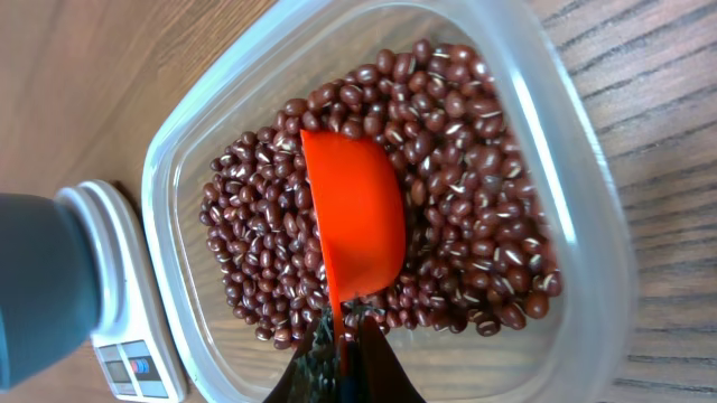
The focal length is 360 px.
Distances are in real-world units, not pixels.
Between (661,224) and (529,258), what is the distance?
45 millimetres

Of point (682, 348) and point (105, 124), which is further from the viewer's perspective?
point (105, 124)

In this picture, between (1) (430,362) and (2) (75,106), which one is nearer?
(1) (430,362)

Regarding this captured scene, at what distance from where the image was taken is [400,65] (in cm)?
10.9

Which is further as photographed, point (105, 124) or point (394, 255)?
point (105, 124)

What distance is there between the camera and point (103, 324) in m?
0.317

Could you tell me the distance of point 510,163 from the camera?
0.096 metres

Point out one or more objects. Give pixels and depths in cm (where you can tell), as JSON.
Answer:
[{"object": "clear plastic tub", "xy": [566, 147]}, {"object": "red scoop", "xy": [356, 218], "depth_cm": 10.5}]

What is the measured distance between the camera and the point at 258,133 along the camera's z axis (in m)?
0.136

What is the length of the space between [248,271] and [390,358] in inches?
3.68

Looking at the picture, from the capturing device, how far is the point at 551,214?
9.4cm

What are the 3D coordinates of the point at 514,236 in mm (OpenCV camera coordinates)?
(44, 10, 101)

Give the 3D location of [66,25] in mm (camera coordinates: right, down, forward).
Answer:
(-316, -191, 394)

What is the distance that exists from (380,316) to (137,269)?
0.262 metres

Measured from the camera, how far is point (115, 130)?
1.133 ft

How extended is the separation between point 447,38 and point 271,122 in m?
0.074

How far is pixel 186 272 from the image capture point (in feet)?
0.958

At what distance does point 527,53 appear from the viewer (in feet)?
0.400
